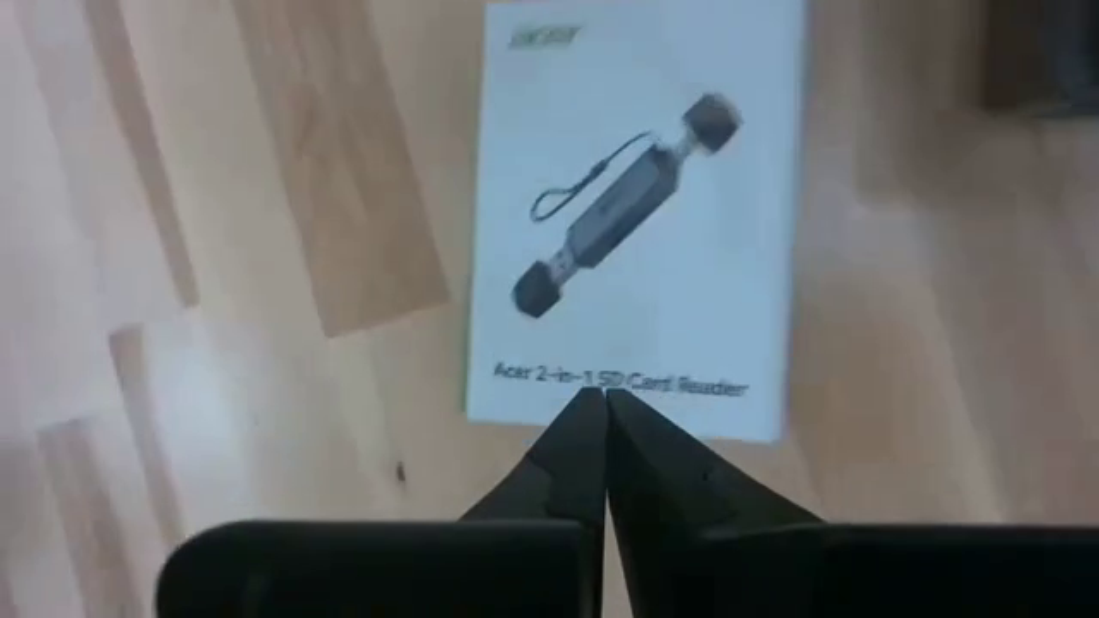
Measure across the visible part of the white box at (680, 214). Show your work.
True size: about 9.0 cm
Edge pixels: (477, 204), (794, 221)
Size in pixels = sqrt((794 - 477)^2 + (221 - 204)^2) = 317 px
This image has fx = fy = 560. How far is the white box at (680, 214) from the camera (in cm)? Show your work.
Depth = focal length * true size / size in pixels = 560 * 9.0 / 317 = 15.9 cm
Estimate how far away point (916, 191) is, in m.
0.14
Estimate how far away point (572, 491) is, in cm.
6.5
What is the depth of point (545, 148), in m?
0.16
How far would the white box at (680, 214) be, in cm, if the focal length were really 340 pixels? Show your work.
Depth = focal length * true size / size in pixels = 340 * 9.0 / 317 = 9.7 cm
